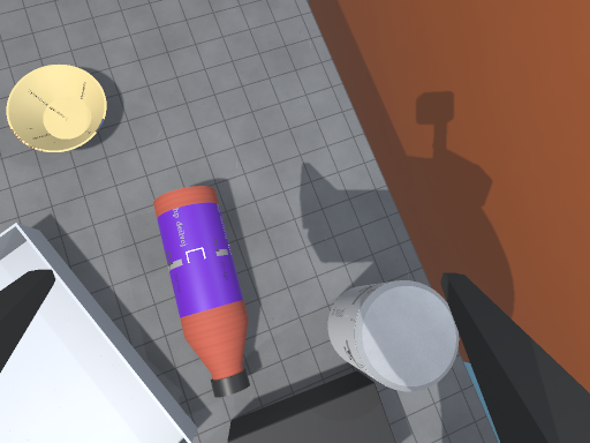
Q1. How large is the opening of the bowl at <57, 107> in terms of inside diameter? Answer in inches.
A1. 3.2

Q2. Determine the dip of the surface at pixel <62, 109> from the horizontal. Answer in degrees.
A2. 0

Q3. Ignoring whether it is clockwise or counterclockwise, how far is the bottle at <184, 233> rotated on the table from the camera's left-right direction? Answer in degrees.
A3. 74

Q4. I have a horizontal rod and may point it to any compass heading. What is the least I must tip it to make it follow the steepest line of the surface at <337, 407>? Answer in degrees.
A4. 0

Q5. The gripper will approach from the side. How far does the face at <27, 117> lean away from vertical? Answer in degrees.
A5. 43

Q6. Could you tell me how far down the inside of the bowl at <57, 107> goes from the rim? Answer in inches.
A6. 0.8

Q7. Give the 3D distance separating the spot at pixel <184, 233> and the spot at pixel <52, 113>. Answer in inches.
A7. 7.4

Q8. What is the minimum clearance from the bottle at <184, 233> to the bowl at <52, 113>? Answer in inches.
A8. 3.3

